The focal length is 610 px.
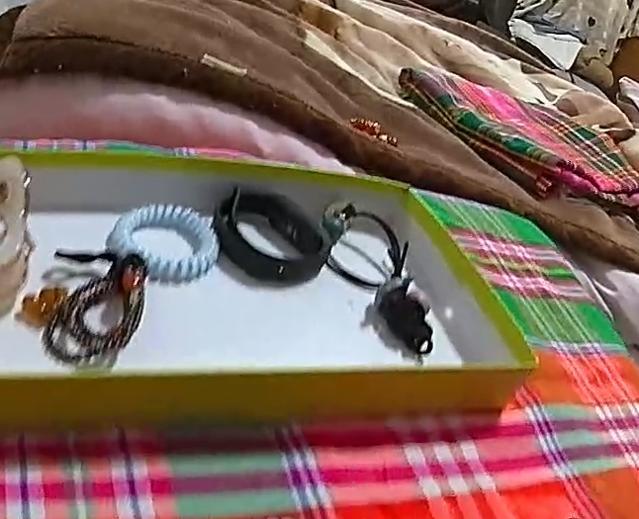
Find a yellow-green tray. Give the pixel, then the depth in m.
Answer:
(189, 392), 0.199 m

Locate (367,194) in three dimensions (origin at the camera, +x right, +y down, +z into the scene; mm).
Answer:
(30, -40, 370)

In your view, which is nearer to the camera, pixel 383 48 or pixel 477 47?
pixel 383 48

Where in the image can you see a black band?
(270, 234)

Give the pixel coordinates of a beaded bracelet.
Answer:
[95,313]

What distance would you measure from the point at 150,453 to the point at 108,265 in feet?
0.346

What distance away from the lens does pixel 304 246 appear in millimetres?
325

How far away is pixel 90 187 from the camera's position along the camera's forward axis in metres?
0.300

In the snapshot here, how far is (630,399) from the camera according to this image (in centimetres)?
34.7

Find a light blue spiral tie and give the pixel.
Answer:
[161,241]

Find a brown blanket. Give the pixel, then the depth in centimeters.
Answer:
(308, 42), 74.7 centimeters

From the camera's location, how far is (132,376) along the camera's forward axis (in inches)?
7.26

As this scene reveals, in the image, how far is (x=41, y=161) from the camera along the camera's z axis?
0.282 m

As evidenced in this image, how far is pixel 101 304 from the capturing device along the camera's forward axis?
0.246m

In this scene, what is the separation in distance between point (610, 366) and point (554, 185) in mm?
405

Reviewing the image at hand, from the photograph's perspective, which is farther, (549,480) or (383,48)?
(383,48)

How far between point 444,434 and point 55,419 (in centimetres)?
16.6

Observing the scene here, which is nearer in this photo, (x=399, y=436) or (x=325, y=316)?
(x=399, y=436)

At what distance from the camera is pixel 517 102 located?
1.028 meters

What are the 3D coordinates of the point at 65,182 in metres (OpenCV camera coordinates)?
(-0.127, -0.044, 0.292)

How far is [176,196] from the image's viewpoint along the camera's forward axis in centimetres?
32.3

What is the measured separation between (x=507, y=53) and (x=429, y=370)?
5.838 feet
